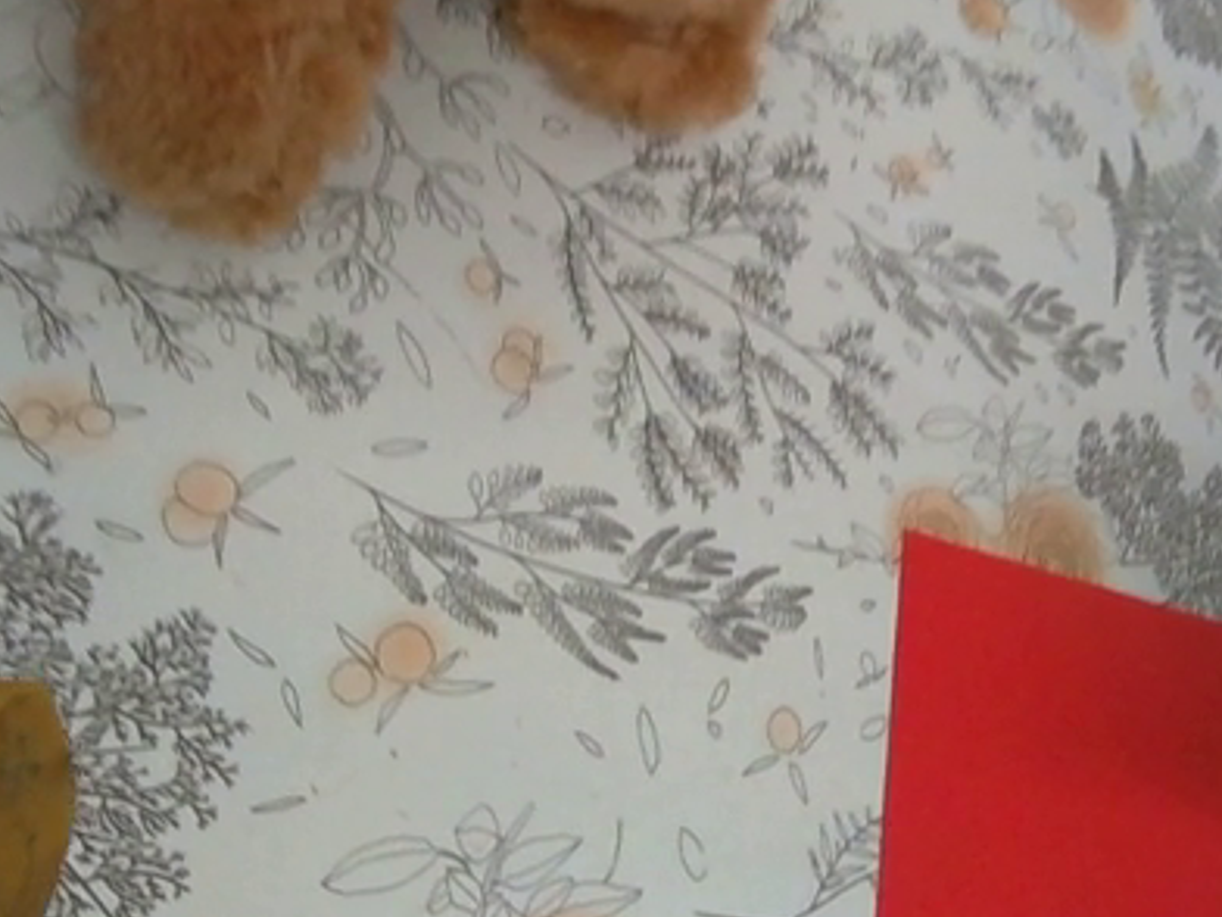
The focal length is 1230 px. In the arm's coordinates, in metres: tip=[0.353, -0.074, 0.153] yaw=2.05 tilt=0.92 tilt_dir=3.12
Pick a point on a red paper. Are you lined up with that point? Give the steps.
Red paper: pixel (1067, 878)
Going straight down, the gripper lands at: (210, 719)
Offset right in the image ≈ 0.211 m
Offset up in the image ≈ -0.041 m
Image right, in the arm's axes = (cos(yaw), sin(yaw)) = (cos(2.05), sin(2.05)) = (-0.461, 0.887)
Image up, in the arm's axes = (-sin(yaw), cos(yaw)) = (-0.887, -0.461)
Move = offset right × image right + offset up × image up = 0.211 × (-0.461, 0.887) + (-0.041) × (-0.887, -0.461) = (-0.061, 0.206) m
Target = tip + move = (0.353, -0.074) + (-0.061, 0.206) = (0.292, 0.132) m
Length of the move = √((-0.061)² + 0.206²) = 0.215 m
Lined up (within 0.02 m)? 0.215 ≥ 0.02, so no
